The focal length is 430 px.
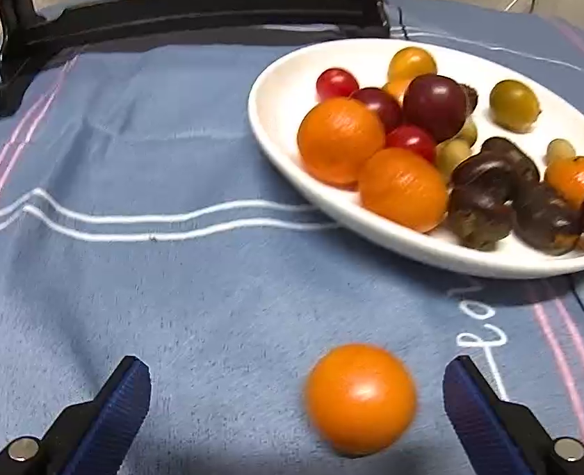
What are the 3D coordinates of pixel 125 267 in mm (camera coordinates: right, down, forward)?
(-80, 14, 194)

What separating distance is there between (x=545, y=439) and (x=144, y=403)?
0.328 feet

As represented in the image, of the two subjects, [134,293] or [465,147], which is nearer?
[134,293]

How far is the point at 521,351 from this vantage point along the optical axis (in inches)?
6.71

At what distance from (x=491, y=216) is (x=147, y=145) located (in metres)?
0.210

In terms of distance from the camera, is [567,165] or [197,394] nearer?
[197,394]

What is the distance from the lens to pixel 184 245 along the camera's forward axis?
0.675 ft

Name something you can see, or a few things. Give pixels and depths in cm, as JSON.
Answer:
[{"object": "round embroidered screen", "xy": [190, 1], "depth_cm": 34.0}, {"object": "loose orange", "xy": [359, 398], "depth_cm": 12.6}, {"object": "white plate", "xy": [285, 122], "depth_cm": 26.0}]

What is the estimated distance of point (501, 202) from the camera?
0.183 m

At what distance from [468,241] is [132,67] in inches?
12.11

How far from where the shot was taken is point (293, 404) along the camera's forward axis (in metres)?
0.155

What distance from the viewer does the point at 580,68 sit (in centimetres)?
43.3

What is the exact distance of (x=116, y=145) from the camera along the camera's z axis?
26.2cm

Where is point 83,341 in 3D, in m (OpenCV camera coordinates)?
(-0.088, 0.043, 0.161)

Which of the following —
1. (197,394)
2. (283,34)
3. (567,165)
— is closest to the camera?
(197,394)

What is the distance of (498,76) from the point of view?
1.035 feet

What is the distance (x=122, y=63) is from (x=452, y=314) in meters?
0.338

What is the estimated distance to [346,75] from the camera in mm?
277
